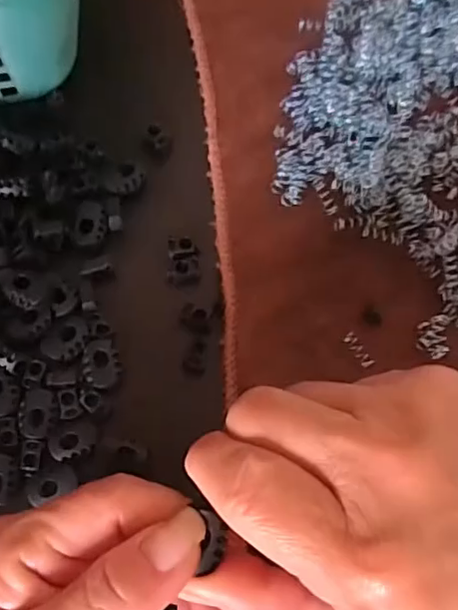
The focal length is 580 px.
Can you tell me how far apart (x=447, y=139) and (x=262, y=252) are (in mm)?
107

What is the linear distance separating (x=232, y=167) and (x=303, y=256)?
56 mm

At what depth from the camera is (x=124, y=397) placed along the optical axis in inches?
9.90

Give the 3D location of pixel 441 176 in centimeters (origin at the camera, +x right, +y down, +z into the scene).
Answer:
(10.1, -6.0, 29.5)

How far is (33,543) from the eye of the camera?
0.553 feet

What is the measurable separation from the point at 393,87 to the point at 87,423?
21.6 cm

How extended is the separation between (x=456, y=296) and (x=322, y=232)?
0.07 metres

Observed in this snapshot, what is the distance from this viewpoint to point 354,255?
283mm

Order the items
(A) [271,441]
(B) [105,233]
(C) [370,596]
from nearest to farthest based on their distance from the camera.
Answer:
(C) [370,596] < (A) [271,441] < (B) [105,233]

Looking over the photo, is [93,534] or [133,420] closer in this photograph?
[93,534]

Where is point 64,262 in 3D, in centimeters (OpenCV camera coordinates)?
(-7.5, -1.9, 26.6)

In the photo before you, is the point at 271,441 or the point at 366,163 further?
the point at 366,163

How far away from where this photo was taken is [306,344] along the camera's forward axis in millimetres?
269

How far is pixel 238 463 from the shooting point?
0.511 ft

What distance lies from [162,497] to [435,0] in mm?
281

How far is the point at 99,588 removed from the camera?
154mm

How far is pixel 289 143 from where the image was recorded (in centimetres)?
29.5

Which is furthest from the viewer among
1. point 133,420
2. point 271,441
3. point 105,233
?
point 105,233

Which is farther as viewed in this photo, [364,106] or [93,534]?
[364,106]

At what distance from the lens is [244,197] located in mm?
288

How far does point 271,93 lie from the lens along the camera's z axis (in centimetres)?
30.5

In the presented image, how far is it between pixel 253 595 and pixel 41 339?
0.15 metres

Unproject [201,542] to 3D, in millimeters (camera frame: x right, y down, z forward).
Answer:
(-8, 73, 170)
